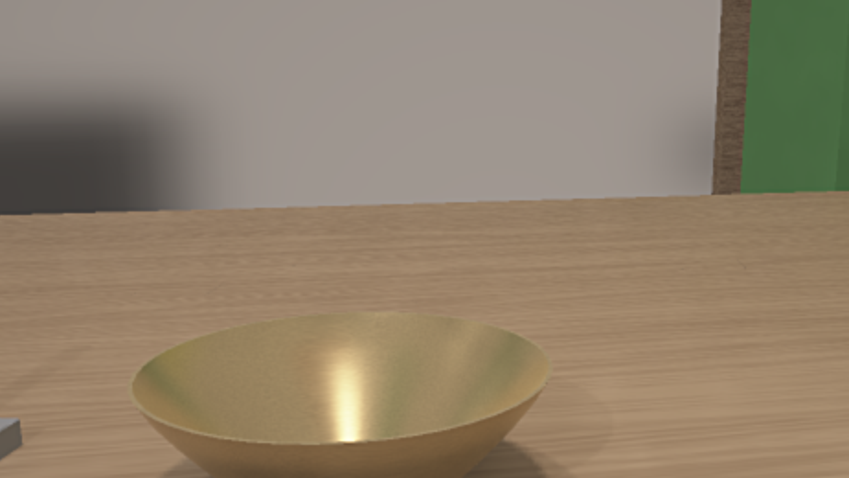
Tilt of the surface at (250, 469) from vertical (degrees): 38
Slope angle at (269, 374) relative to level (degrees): 50
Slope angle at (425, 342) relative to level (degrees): 54
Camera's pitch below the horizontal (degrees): 10
